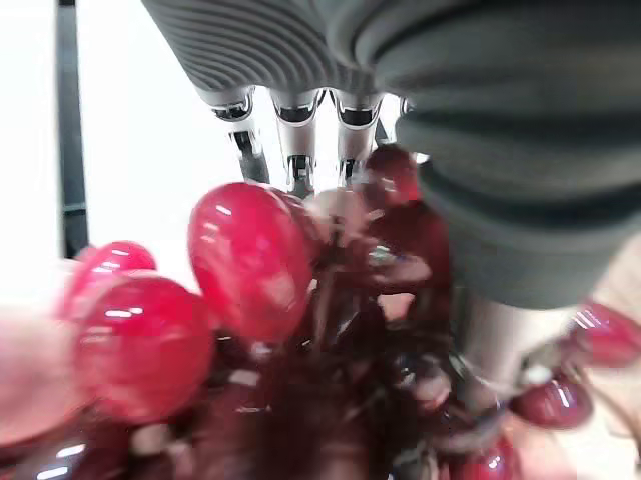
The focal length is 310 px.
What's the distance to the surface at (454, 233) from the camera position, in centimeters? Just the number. 6.3
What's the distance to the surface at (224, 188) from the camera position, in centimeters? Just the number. 7.4
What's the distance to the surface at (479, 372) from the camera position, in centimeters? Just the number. 8.2
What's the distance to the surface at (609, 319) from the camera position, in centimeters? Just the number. 9.6
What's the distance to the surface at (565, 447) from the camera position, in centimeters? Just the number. 9.7
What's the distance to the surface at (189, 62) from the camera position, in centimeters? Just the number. 7.3
